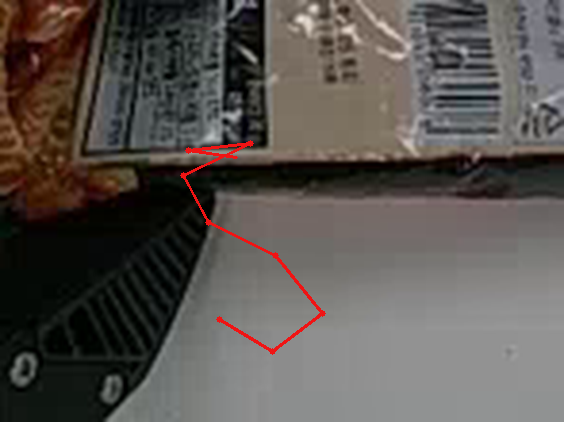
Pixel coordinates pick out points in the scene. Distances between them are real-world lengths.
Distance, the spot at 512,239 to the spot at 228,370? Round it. 3 inches.
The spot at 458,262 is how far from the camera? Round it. 8 inches.
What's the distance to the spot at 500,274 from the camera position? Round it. 8 inches.
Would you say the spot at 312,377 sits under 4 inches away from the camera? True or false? False.
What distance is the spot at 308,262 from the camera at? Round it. 8 inches.
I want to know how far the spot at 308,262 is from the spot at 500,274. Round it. 2 inches.
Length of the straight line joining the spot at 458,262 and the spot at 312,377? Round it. 2 inches.
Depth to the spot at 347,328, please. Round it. 8 inches.
